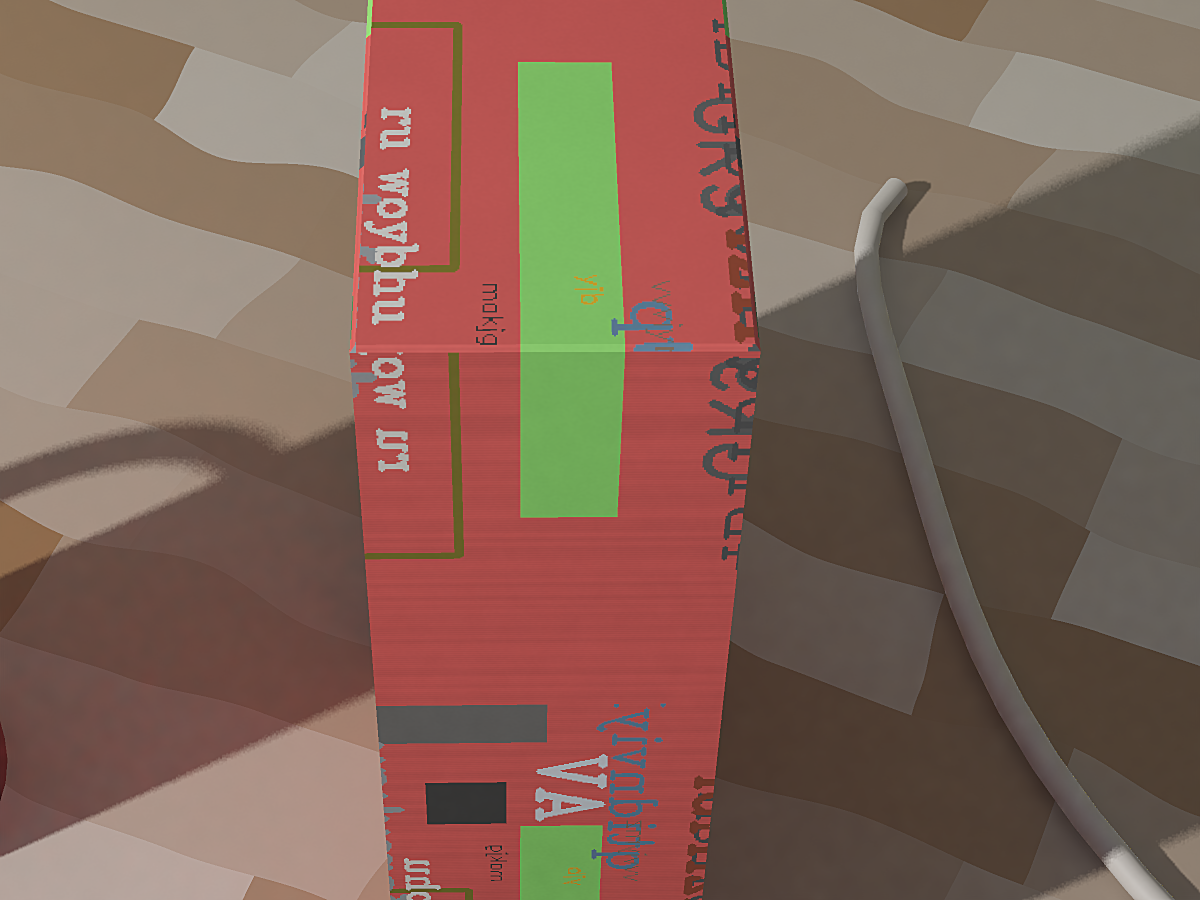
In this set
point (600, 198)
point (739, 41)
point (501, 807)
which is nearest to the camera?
point (600, 198)

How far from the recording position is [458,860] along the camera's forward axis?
453 mm

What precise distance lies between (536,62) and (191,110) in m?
0.325

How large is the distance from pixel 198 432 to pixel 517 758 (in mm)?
216

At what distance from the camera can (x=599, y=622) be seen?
0.400 meters

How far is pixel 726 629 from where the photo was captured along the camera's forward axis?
402 millimetres

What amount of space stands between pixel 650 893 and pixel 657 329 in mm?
149

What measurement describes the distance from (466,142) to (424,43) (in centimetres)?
2.5

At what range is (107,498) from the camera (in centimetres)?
60.3

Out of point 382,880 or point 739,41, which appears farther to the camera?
point 739,41

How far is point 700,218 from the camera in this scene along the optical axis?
369mm

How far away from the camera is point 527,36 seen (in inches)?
15.60

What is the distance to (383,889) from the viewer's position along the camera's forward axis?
1.749ft

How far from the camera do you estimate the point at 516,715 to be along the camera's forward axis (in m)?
0.419

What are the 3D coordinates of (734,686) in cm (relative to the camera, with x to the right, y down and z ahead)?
(3.1, 5.5, 57.1)

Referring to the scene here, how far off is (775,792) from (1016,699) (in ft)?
0.197

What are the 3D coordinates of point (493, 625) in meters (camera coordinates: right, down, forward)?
(-0.017, 0.028, 0.400)

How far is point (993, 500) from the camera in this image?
2.001ft

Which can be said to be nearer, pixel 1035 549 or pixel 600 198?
pixel 600 198

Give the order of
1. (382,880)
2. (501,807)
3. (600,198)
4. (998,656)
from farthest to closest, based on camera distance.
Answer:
(998,656)
(382,880)
(501,807)
(600,198)

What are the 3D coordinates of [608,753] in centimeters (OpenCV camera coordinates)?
(0.1, 5.3, 42.8)

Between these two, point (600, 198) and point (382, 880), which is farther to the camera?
point (382, 880)
